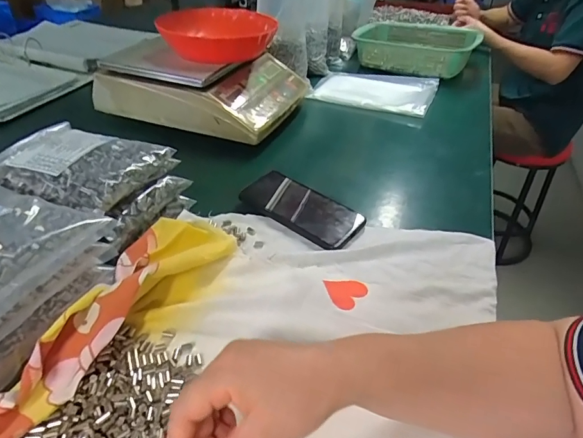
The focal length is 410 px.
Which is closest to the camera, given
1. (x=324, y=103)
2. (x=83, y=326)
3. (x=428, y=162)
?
(x=83, y=326)

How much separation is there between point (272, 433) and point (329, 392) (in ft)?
0.135

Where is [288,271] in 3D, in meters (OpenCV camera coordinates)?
(-0.003, 0.058, 0.454)

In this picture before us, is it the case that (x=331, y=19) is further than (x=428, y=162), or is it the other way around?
(x=331, y=19)

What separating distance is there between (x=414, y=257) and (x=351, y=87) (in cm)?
50.6

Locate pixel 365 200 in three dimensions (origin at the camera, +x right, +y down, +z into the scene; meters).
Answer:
(0.108, -0.027, 0.597)

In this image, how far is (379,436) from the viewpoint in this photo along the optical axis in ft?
1.029

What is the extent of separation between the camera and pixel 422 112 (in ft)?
2.604

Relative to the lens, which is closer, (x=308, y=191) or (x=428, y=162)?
(x=308, y=191)

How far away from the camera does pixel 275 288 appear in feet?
1.411

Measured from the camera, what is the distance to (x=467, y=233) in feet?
1.688

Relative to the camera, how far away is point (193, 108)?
656 millimetres

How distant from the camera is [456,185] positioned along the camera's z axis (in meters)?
0.628

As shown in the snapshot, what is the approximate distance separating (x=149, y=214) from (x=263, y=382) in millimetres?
288

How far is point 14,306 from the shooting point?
32.6 centimetres

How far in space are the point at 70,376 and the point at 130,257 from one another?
0.433 feet

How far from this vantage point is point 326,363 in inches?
9.96

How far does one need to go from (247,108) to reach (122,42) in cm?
65.2

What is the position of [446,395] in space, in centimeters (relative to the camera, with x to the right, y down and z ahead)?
(10.3, 11.7, 27.0)

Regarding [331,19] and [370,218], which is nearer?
[370,218]

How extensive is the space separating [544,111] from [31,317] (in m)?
1.484

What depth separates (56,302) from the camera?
363 mm

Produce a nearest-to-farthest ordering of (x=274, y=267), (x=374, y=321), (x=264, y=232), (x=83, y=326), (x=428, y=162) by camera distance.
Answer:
(x=83, y=326) → (x=374, y=321) → (x=274, y=267) → (x=264, y=232) → (x=428, y=162)
